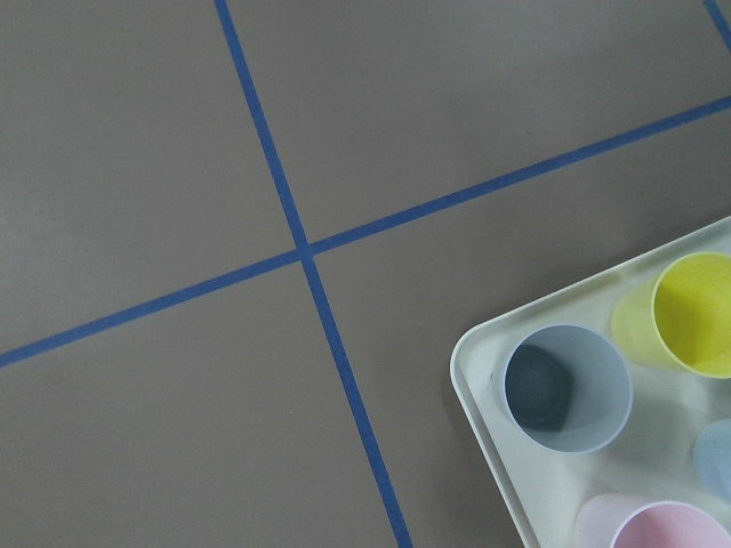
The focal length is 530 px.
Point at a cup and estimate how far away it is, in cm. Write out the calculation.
Position in the image: (671, 322)
Edges: (671, 264), (671, 367)
Size in pixels = 367 - 264 = 103 px
Actual size: about 7.2 cm
Depth = focal length * actual size / size in pixels = 530 * 7.2 / 103 = 37.0 cm
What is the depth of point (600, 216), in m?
0.424
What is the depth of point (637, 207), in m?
0.425
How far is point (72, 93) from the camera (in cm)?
45.8
